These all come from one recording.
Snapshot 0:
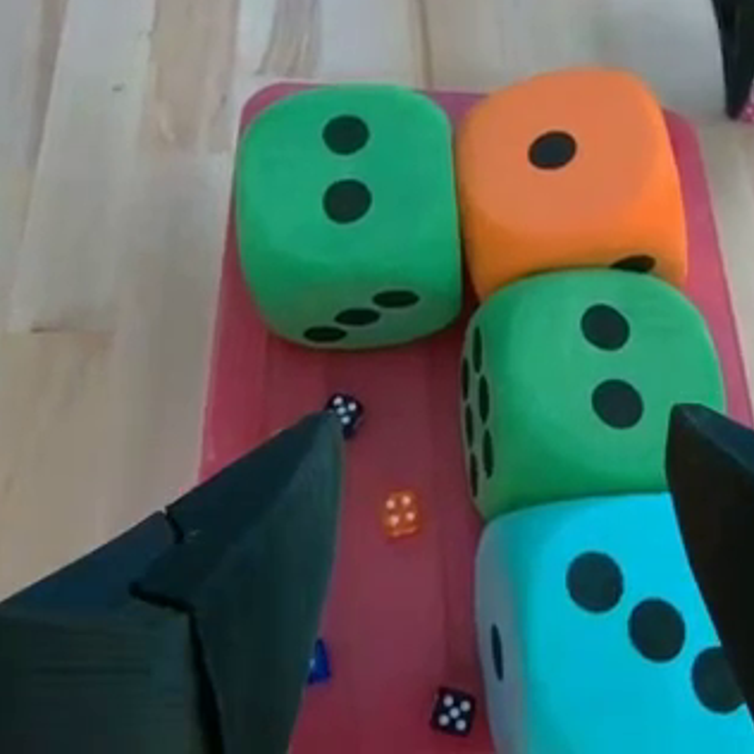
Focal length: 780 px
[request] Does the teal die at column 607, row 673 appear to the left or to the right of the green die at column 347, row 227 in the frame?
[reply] right
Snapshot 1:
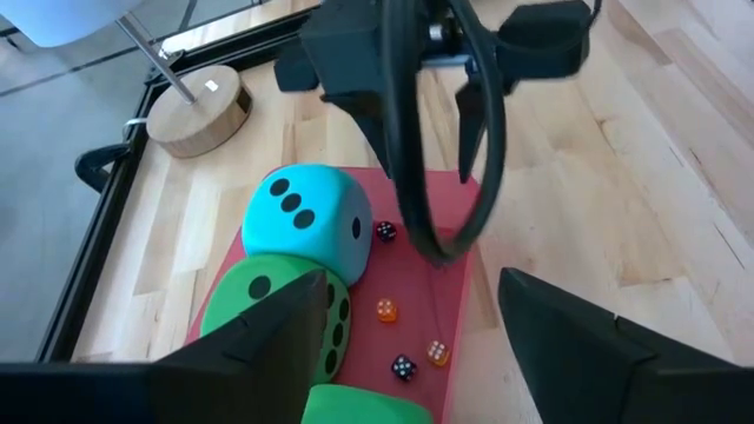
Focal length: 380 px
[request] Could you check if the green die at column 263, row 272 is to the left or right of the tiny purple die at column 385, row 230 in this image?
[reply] left
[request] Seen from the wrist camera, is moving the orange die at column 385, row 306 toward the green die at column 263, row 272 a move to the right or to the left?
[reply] left
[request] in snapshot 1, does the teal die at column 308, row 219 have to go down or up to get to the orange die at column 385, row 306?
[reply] down
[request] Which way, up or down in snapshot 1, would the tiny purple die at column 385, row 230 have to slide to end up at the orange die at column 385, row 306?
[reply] down
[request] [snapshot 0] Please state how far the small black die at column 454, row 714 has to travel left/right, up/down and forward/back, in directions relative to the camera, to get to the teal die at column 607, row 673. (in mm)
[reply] right: 42, up: 42, back: 61
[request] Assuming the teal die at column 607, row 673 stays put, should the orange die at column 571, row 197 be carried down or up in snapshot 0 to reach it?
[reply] down
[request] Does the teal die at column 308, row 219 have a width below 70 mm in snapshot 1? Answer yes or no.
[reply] no
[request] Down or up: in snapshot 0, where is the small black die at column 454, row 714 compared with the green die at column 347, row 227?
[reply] down
